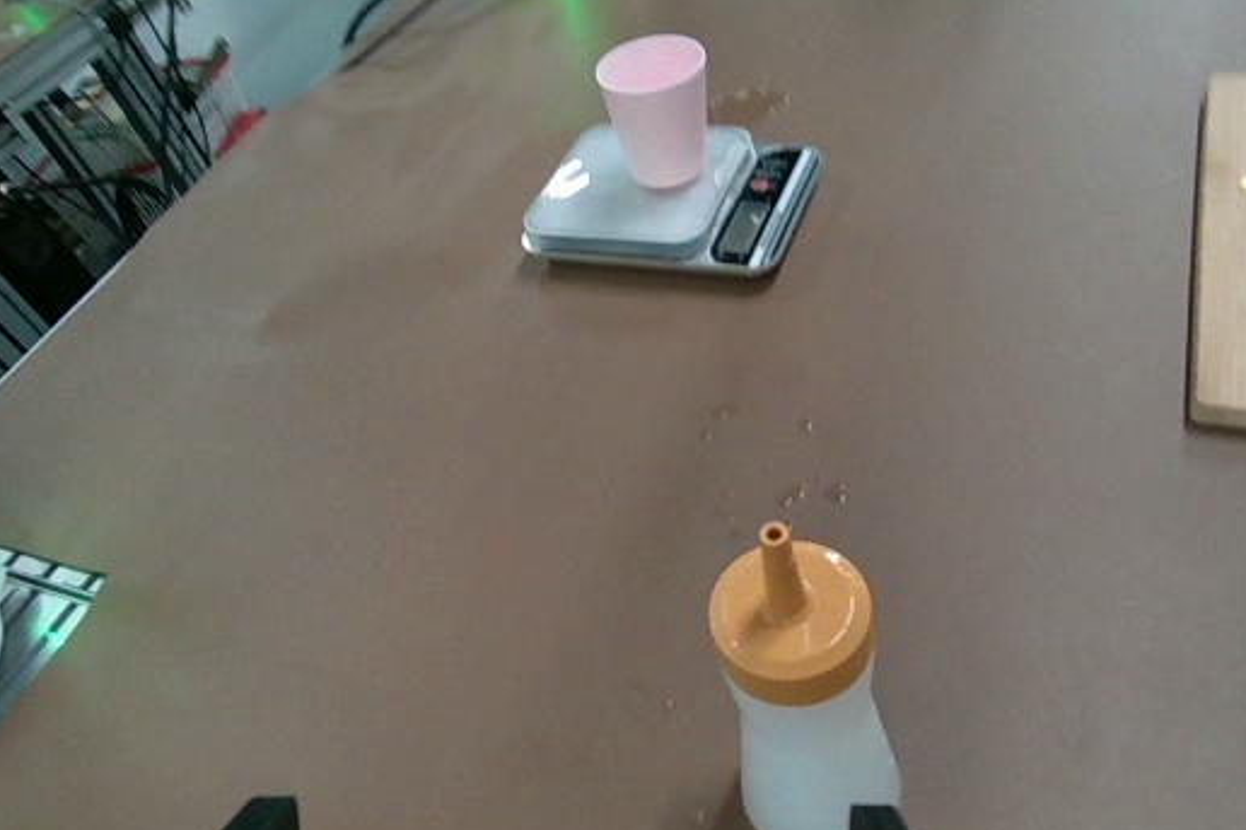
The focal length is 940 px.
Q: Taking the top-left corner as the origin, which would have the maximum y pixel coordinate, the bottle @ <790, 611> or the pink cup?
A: The bottle
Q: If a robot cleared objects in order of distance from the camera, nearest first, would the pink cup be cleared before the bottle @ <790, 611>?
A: No
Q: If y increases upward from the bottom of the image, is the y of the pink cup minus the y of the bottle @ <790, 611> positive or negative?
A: Positive
